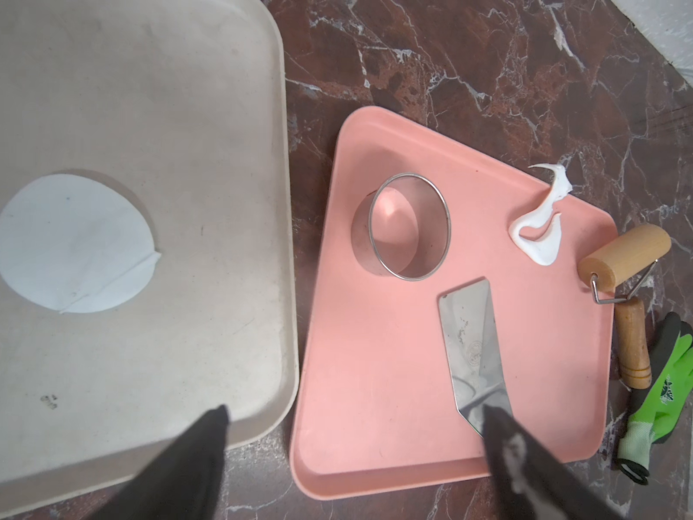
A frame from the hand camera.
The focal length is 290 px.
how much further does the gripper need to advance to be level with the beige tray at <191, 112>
Looks like 13.6 centimeters.
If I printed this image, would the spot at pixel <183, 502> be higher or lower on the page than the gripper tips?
In the image, the spot at pixel <183, 502> appears lower than the gripper tips.
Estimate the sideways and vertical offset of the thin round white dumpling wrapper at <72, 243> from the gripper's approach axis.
Go 14.9 centimeters left and 2.5 centimeters up.
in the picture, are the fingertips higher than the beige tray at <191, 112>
No.
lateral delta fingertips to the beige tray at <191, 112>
It comes to 9.9 centimeters left.
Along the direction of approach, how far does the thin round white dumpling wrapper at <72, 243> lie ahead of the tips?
About 7.9 centimeters, forward only.
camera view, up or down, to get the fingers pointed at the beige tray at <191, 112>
Up in the wrist-cam view.
